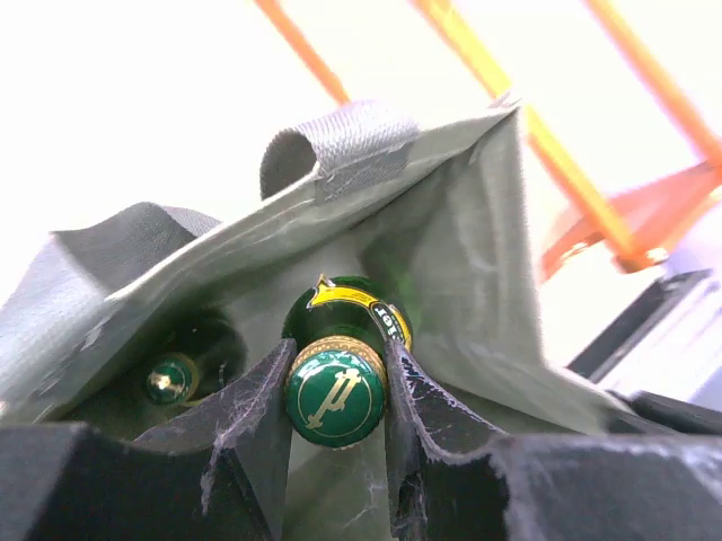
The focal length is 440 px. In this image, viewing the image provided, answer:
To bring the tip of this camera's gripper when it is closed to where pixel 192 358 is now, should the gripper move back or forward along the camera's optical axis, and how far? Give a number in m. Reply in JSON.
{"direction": "forward", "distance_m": 0.098}

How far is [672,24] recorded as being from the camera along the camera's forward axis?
1.207 feet

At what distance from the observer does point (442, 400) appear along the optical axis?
0.09 m

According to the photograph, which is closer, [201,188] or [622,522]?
[622,522]

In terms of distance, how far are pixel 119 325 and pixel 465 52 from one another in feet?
0.98

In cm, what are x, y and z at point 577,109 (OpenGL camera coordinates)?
(18.1, 14.2, -37.5)

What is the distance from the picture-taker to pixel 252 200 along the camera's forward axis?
1.425 feet

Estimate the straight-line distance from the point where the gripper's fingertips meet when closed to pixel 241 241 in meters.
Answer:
0.06

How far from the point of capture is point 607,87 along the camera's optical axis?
1.198ft

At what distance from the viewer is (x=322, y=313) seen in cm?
17.2

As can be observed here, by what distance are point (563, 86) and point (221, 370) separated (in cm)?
36.0

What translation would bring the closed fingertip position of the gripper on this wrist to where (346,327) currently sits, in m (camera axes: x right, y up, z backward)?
(0.001, 0.005, -0.019)

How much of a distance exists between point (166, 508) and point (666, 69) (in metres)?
0.45

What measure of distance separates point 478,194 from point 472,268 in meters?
0.04

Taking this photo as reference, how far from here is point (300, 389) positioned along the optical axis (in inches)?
3.84

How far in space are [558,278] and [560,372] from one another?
33.1 centimetres

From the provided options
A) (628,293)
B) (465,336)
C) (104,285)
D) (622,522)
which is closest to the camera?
(622,522)

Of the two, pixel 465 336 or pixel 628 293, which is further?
pixel 628 293

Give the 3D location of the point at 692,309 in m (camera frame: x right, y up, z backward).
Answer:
(0.393, -0.042, -0.524)

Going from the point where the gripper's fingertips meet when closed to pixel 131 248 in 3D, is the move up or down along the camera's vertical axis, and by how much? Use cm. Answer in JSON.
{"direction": "up", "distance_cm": 3.6}

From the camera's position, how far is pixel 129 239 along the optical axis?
0.635ft

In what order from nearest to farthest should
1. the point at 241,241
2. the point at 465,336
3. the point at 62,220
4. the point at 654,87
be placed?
the point at 241,241 → the point at 465,336 → the point at 654,87 → the point at 62,220

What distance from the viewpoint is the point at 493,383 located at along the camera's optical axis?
254mm

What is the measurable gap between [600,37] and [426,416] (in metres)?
0.40

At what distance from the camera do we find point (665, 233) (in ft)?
1.06

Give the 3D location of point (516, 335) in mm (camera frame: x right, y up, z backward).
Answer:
(71, -29, -209)

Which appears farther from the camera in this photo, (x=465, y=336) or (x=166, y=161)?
(x=166, y=161)
